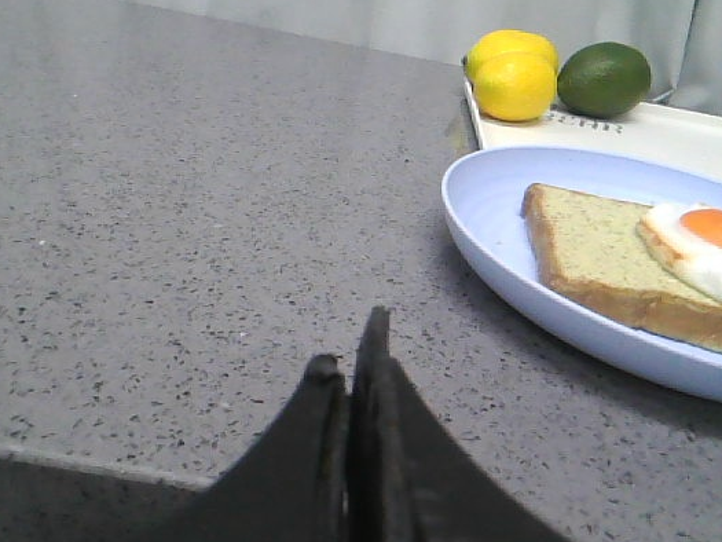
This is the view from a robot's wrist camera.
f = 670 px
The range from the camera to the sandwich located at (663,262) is 0.299 m.
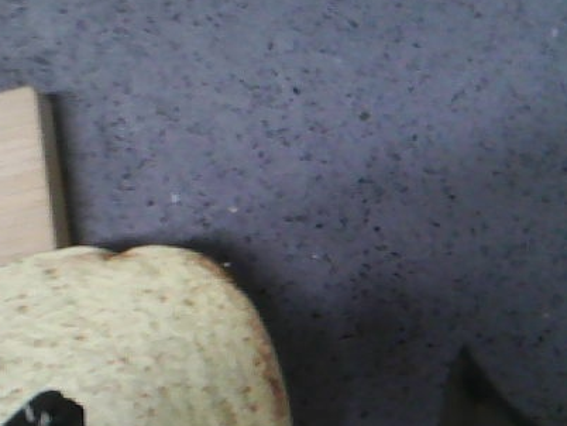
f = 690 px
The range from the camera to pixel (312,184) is 0.254 m.
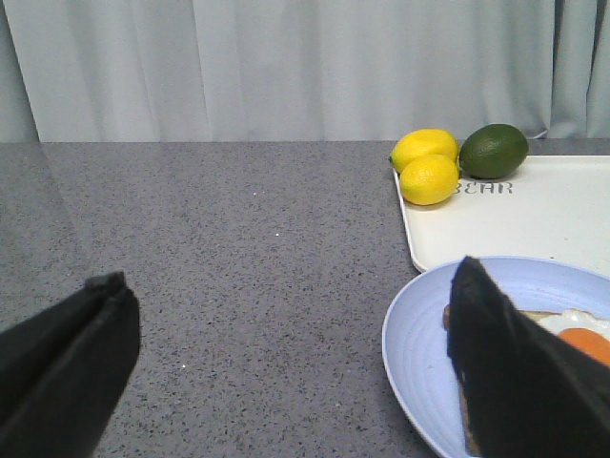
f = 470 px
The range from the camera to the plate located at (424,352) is 0.354 m.
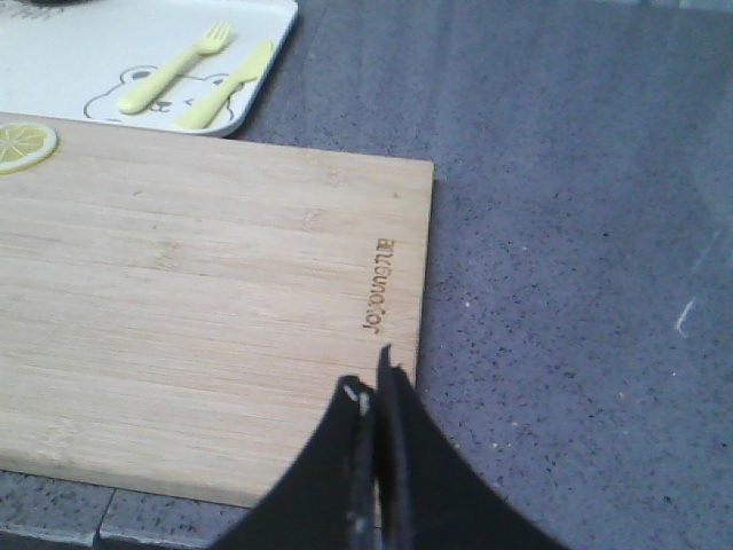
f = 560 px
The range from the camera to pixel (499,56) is 0.548 m.
